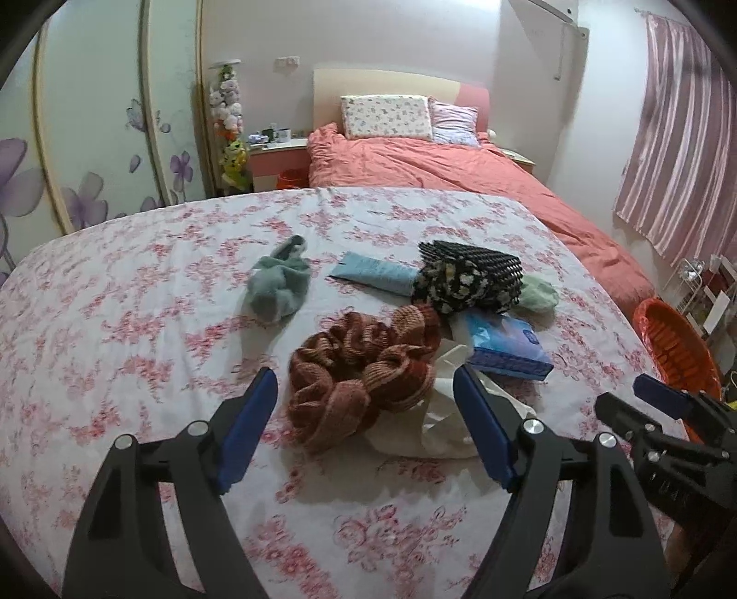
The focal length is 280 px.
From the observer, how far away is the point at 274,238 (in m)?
0.301

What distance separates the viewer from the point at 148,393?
0.154 meters

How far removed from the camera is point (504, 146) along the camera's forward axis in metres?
2.246

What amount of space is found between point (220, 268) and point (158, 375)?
129mm

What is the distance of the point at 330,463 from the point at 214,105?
2.235m

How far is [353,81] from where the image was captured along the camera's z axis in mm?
1644

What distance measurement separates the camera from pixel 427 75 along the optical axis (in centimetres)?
169.0

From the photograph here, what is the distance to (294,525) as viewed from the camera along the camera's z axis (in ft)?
0.367

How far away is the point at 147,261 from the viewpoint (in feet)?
0.875

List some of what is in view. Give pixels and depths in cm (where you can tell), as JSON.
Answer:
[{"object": "rust-red knitted cloth", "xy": [364, 369]}, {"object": "blue tissue pack", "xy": [507, 346], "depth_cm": 16.9}, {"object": "black dotted cloth", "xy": [470, 277], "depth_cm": 17.9}, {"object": "grey-green sock", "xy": [275, 288], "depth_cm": 17.8}, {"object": "flowered tablecloth", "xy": [138, 286], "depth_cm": 23.4}, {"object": "pale green sock", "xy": [539, 293], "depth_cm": 23.4}]

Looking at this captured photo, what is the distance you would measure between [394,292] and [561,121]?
3367 millimetres

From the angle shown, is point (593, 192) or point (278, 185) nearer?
point (278, 185)

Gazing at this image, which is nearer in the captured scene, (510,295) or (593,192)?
(510,295)

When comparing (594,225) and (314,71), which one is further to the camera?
(314,71)

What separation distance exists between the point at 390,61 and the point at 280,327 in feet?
7.722

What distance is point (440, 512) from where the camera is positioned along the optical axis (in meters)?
0.121

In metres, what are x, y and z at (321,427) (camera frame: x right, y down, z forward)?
(-0.023, 0.063, 0.130)

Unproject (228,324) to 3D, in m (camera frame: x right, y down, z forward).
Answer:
(-0.111, 0.019, 0.209)
